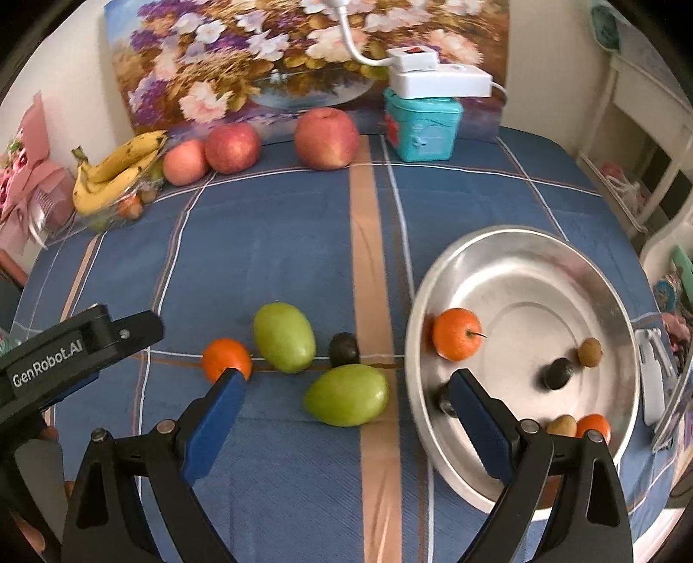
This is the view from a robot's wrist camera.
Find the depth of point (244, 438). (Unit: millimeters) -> around 162 mm
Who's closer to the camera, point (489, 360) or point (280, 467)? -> point (280, 467)
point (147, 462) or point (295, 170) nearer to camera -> point (147, 462)
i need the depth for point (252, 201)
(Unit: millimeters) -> around 272 mm
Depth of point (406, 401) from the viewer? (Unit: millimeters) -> around 169 mm
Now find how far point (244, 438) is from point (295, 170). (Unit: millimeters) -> around 288 mm
